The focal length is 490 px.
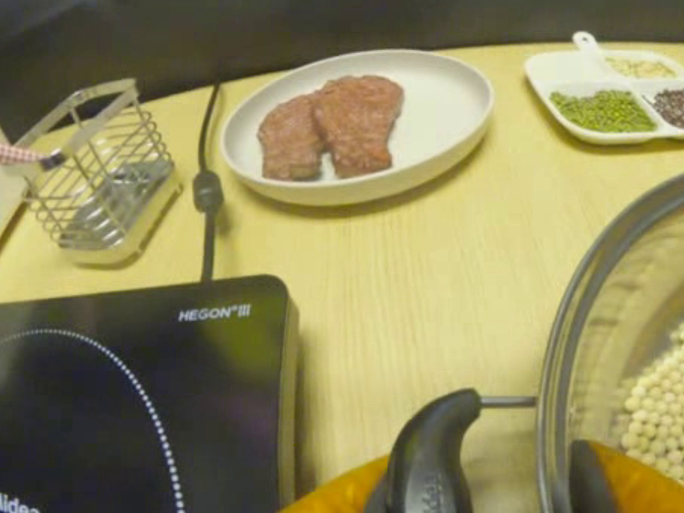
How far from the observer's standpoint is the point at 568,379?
0.12 m

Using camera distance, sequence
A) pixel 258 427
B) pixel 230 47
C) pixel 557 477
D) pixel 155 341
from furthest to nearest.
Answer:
pixel 230 47 > pixel 155 341 > pixel 258 427 > pixel 557 477

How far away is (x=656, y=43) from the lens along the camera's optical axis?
426mm

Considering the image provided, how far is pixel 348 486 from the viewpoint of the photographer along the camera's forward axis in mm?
125

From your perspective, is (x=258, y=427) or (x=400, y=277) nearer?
(x=258, y=427)

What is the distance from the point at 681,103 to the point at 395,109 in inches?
9.57

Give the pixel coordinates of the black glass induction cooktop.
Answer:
[106, 435]

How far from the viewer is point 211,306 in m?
0.21

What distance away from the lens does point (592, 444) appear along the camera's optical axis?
0.13 meters

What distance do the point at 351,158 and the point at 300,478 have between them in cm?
22.3

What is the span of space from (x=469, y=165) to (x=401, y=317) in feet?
0.47

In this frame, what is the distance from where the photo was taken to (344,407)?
217mm

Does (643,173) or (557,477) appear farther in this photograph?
(643,173)

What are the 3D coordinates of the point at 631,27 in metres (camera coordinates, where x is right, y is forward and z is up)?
(0.309, 0.418, 0.301)

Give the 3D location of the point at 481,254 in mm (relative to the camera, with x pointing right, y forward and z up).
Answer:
(79, 264, 1)

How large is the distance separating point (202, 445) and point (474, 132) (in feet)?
0.86

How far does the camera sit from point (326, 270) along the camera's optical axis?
282mm

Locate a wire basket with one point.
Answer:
[99, 177]

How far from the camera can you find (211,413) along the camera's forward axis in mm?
168
